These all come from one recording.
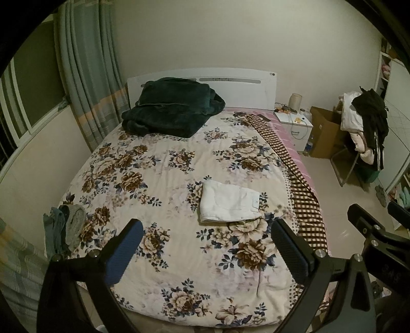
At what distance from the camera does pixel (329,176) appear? ~74.6 inches
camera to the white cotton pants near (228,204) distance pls ~36.3 inches
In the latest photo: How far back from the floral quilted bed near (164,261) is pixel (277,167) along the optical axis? ~18.3 inches
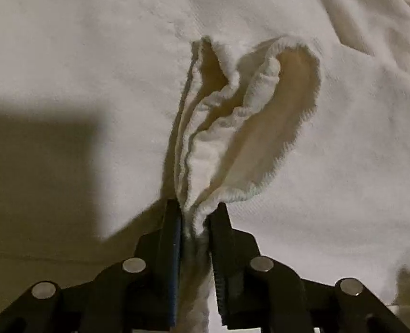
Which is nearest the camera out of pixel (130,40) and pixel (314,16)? Pixel (130,40)
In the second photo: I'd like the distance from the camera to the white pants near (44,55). ~4.4 inches
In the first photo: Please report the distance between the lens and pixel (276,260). ~26.5 inches
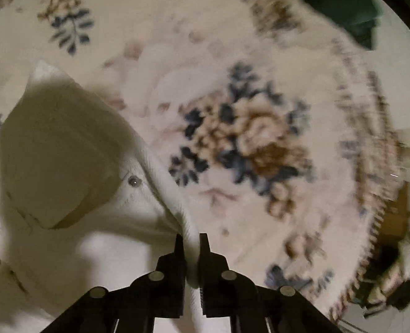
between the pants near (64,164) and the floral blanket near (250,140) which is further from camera The floral blanket
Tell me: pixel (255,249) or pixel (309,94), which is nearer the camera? Pixel (255,249)
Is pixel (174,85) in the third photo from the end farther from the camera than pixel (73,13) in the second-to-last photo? Yes
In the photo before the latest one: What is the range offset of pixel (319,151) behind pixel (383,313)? ~3.2 inches
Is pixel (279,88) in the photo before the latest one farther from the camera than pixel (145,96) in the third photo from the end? No
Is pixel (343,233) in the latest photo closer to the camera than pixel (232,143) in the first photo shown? Yes
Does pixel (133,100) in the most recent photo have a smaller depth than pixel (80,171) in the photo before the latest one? No
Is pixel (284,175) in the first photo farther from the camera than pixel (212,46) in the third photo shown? Yes
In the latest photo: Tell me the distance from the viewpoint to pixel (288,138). ~10.3 inches
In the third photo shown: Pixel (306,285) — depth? ~10.8 inches
